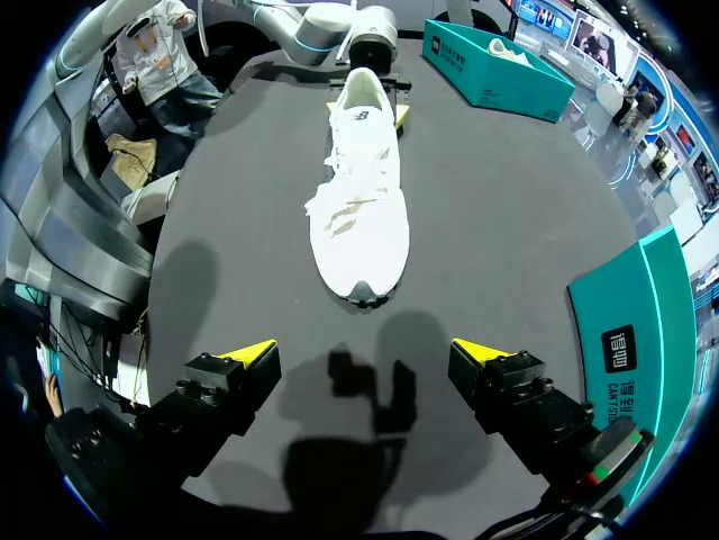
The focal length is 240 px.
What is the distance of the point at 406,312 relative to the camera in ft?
0.797

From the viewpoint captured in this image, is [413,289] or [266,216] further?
[266,216]

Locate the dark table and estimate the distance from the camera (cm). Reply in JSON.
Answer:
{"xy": [506, 191], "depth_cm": 30.6}

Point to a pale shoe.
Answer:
(502, 46)

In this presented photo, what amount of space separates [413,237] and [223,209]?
0.274 meters

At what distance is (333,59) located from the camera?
528 millimetres

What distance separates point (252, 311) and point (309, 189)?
17.5 centimetres

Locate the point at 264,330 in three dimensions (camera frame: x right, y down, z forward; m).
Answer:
(-0.109, 0.078, 0.237)

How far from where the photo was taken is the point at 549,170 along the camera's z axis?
33.2 cm

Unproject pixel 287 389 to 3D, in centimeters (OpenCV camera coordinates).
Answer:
(-8.0, 13.5, 21.1)

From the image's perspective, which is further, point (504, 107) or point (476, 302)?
point (504, 107)

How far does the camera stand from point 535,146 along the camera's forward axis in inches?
14.12

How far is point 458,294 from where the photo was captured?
0.815ft

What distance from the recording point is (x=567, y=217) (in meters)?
0.288

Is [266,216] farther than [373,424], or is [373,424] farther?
[266,216]

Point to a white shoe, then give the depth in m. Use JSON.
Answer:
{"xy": [357, 203], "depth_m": 0.217}

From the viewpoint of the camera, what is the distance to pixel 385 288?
0.682 feet

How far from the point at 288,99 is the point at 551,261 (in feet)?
1.912

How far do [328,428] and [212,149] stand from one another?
502mm

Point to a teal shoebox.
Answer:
(640, 326)

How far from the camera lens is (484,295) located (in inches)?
9.70
